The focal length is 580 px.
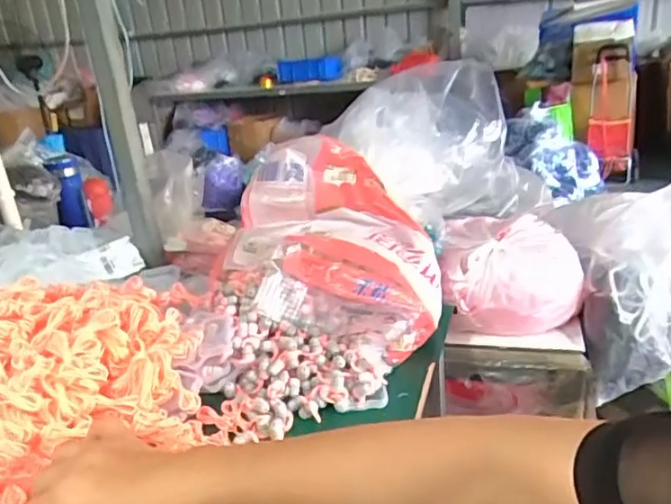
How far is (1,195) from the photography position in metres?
0.959

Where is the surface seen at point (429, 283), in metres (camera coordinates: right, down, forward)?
(0.117, 0.040, 0.722)

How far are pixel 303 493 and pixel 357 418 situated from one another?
0.777 feet

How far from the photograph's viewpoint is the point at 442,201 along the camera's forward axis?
3.657 feet

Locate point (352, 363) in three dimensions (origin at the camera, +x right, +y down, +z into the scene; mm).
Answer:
(18, 119, 625)

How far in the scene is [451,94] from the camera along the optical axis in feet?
3.552

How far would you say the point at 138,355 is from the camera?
57.8 cm

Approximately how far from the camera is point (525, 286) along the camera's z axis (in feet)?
2.647

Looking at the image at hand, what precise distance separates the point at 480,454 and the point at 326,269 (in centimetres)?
35.2

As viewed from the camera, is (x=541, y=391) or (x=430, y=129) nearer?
(x=541, y=391)

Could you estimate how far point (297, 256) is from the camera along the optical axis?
67.7 centimetres

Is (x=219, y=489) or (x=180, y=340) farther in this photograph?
(x=180, y=340)

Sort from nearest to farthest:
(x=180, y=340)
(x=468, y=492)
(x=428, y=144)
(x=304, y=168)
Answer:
(x=468, y=492)
(x=180, y=340)
(x=304, y=168)
(x=428, y=144)

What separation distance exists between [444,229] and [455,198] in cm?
21.1

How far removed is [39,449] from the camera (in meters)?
0.477

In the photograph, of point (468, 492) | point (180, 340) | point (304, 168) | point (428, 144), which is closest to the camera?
point (468, 492)

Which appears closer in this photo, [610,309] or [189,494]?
[189,494]

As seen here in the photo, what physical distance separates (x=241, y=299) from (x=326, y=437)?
0.318 m

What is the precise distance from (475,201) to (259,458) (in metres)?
0.813

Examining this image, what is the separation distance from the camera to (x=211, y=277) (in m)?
0.722

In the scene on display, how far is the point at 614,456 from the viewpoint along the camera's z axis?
306 mm

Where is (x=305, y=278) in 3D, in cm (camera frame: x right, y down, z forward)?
(-3.5, 3.0, 66.8)

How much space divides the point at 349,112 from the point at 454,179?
0.235 meters
